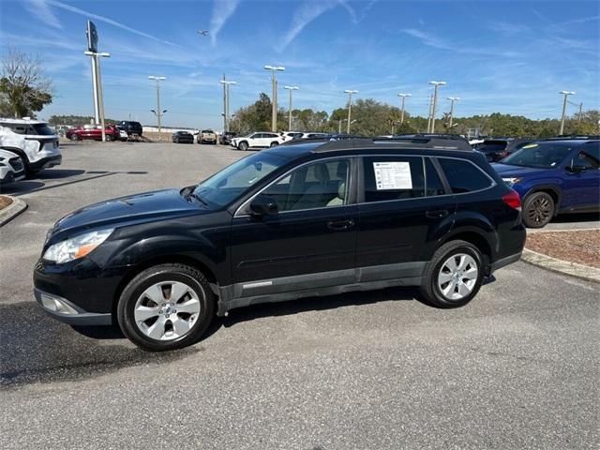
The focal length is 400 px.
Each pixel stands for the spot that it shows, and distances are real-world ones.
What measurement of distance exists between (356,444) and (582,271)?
4.73m

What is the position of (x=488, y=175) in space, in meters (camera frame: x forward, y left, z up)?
(4.55, -2.13, 0.56)

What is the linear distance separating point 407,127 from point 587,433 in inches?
2359

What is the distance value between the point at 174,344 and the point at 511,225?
3.77m

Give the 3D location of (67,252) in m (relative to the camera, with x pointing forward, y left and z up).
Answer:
(3.23, 1.87, -0.22)

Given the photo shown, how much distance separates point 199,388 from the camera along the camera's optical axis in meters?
2.91

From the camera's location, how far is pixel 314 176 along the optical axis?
382 centimetres

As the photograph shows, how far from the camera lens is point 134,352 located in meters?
3.36

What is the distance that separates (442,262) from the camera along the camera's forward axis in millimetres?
4242

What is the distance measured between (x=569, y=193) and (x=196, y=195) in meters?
7.49

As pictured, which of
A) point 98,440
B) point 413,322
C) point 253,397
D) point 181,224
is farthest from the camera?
point 413,322

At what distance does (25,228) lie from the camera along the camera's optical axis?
7.04 metres

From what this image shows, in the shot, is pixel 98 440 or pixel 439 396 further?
pixel 439 396

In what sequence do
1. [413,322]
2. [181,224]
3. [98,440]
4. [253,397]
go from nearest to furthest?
1. [98,440]
2. [253,397]
3. [181,224]
4. [413,322]

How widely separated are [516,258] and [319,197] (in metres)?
2.59

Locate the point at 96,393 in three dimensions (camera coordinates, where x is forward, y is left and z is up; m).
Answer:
(2.83, 1.44, -1.18)

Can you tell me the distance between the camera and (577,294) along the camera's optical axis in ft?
15.9

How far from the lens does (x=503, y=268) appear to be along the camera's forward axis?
572cm

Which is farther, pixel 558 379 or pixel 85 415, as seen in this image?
pixel 558 379

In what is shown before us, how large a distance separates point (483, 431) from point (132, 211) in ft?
10.6

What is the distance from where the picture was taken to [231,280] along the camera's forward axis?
11.6 ft

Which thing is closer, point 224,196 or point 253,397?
point 253,397

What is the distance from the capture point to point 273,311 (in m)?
4.15
